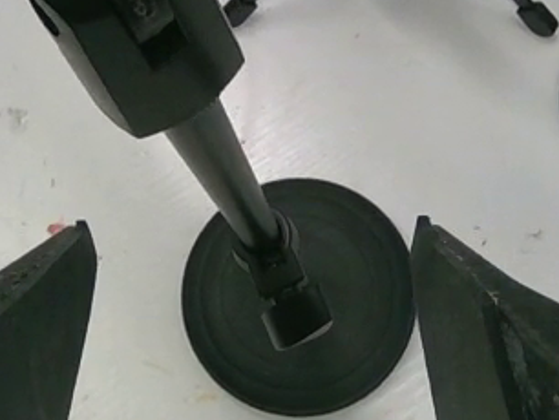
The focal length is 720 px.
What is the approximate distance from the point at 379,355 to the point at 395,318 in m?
0.02

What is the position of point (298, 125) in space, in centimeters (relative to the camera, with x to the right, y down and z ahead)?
(1.0, -4.6, 38.6)

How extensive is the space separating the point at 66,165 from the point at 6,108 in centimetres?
5.3

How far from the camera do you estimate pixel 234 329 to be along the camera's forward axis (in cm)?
35.4

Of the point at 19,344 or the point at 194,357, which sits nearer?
the point at 19,344

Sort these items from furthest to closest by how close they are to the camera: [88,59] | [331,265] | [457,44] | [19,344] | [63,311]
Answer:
[457,44] → [331,265] → [63,311] → [19,344] → [88,59]

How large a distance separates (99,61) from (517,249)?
0.31m

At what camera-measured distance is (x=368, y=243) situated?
36.0cm

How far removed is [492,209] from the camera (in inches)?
14.38

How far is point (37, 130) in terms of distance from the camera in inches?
15.78

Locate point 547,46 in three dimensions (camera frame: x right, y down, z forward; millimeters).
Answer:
(146, -89, 384)

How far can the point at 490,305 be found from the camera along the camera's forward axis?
0.10 meters

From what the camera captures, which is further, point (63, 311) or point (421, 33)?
point (421, 33)

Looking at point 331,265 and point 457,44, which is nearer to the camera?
point 331,265

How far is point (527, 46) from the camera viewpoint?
385mm

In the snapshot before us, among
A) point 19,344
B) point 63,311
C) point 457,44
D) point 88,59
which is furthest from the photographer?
point 457,44

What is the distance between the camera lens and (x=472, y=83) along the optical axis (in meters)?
0.38

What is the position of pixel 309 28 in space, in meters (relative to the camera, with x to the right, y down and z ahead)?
(0.017, -0.103, 0.400)

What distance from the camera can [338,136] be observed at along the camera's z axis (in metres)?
0.38

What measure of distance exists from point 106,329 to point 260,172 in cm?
11.2

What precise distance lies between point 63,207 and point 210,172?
10.12 inches

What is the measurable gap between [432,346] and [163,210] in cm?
26.8

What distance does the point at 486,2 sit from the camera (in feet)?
1.29
